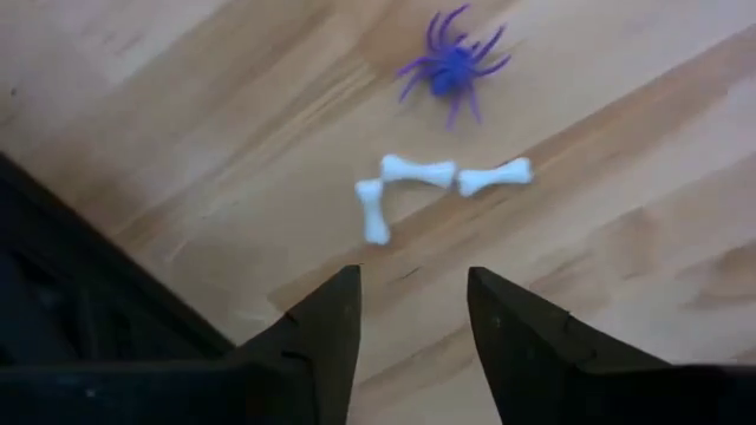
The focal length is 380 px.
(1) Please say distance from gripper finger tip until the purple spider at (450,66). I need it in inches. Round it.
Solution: Approximately 3 in.
